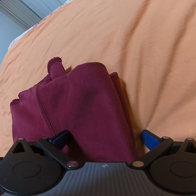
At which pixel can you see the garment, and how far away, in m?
(81, 108), 0.119 m

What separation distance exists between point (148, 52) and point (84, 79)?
0.290 ft

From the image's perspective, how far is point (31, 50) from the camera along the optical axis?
14.34 inches

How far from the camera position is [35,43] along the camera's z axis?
37.0cm

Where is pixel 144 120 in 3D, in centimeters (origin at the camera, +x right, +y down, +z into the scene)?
(5.2, 2.5, 11.8)

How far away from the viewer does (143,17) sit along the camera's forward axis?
14.0cm

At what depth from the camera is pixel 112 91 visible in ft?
0.367

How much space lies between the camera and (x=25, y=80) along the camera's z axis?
0.306 m

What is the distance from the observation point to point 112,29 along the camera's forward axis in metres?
0.174

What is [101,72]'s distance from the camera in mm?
116

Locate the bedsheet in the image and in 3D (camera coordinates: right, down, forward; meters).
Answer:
[157, 60], at (0.071, -0.048, 0.118)

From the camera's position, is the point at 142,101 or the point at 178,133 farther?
the point at 142,101

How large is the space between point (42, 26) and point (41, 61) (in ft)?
0.948

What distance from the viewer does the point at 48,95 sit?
154 millimetres

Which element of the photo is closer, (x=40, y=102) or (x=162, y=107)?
(x=162, y=107)

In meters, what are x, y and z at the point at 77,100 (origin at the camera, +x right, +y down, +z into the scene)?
(-0.022, 0.003, 0.119)

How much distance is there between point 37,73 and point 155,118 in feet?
0.988

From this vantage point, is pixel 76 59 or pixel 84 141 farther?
pixel 76 59

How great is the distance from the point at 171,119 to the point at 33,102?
214 millimetres
